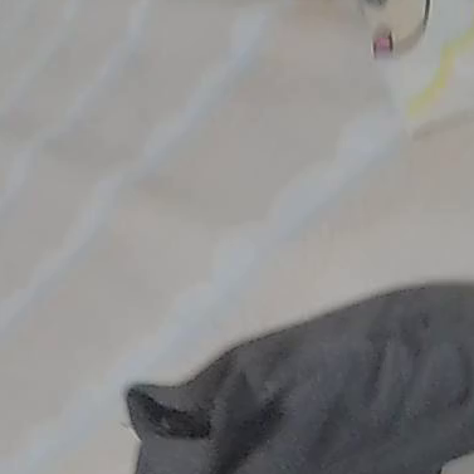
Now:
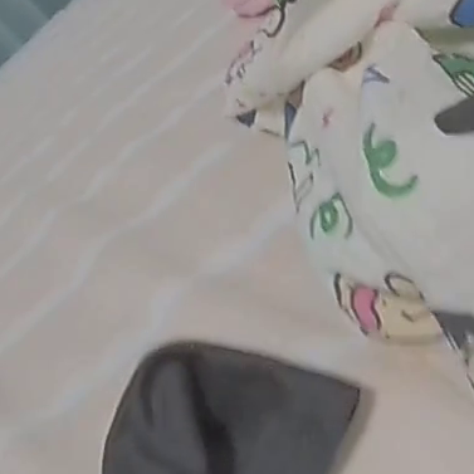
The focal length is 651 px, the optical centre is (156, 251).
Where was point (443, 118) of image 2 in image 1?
out of view
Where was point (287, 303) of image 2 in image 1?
out of view
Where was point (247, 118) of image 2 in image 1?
out of view
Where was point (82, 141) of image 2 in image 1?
out of view
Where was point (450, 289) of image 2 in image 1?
out of view
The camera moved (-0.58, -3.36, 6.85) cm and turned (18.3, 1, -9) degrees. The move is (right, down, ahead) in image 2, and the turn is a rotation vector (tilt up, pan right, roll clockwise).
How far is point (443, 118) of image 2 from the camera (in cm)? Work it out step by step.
Match in image 1: out of view, so can't triangulate
Depth by eye ~ 13.4 cm
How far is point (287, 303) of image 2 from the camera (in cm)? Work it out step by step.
Match in image 1: out of view, so can't triangulate
Depth by eye ~ 21.4 cm
